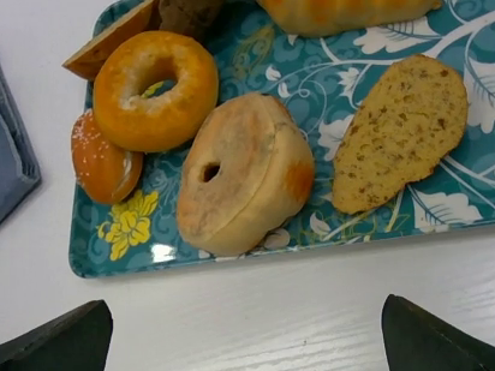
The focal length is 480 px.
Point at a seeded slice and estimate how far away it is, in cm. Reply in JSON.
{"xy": [410, 120], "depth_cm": 27.2}
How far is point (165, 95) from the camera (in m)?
0.338
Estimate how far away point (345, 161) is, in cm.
29.0
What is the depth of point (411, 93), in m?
0.273
